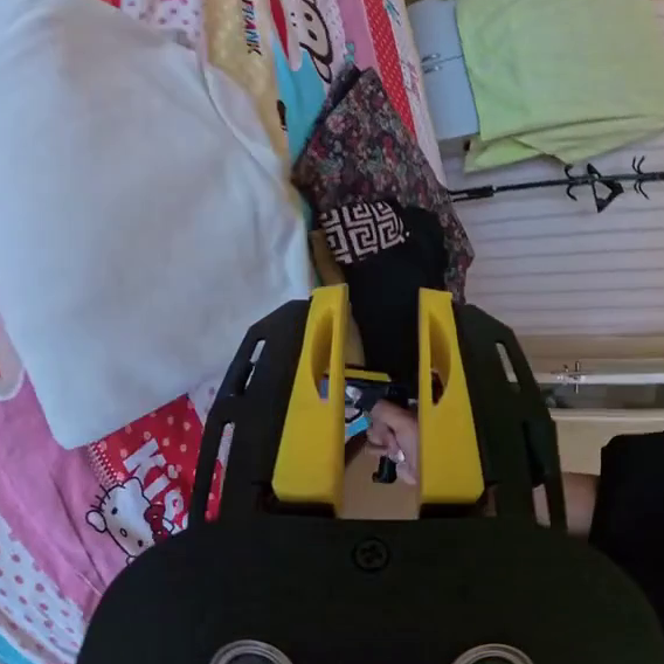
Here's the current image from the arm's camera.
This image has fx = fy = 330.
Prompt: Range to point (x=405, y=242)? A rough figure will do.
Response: Point (x=405, y=242) appears at a camera distance of 0.43 m.

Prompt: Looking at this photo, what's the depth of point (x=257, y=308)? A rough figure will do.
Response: Along the camera's viewing axis, point (x=257, y=308) is 0.31 m out.

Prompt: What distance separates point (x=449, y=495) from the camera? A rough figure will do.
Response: The z-distance from the camera to point (x=449, y=495) is 0.06 m.

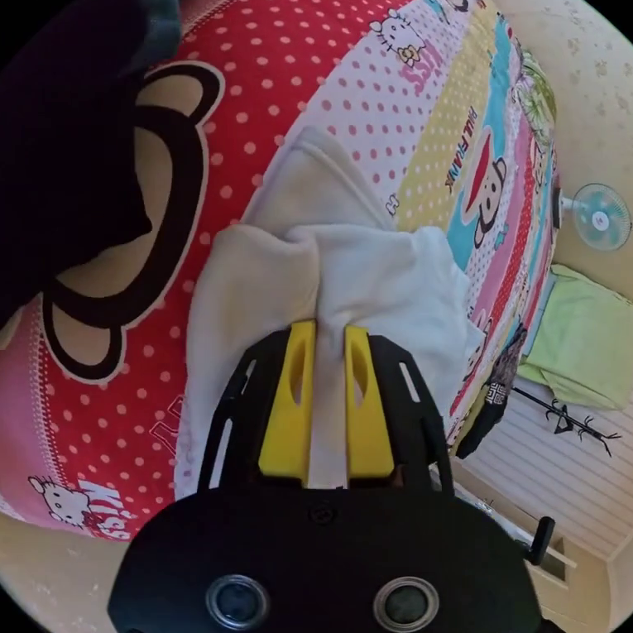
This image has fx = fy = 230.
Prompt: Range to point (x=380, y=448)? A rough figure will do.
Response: Point (x=380, y=448) appears at a camera distance of 0.06 m.

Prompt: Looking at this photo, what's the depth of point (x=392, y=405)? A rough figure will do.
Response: Along the camera's viewing axis, point (x=392, y=405) is 0.08 m out.

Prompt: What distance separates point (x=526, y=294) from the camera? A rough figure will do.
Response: The z-distance from the camera to point (x=526, y=294) is 0.60 m.

